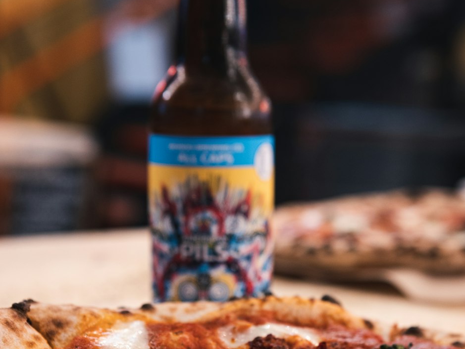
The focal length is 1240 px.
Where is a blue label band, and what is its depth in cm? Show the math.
Pixel: (206, 151)
Endpoints: (150, 151), (272, 146)
Span in pixels = sqrt((272 - 150)**2 + (151 - 146)**2) = 122 px
True span ~ 6.1 cm
Depth = focal length * true span / span in pixels = 1240 * 6.1 / 122 = 62.0 cm
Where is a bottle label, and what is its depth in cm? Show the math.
Pixel: (211, 217)
Endpoints: (209, 299), (212, 138)
Span in pixels = sqrt((212 - 209)**2 + (299 - 138)**2) = 161 px
True span ~ 8.1 cm
Depth = focal length * true span / span in pixels = 1240 * 8.1 / 161 = 62.4 cm
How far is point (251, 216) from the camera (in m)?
0.627
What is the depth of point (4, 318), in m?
0.511
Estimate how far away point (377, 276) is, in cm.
77.5
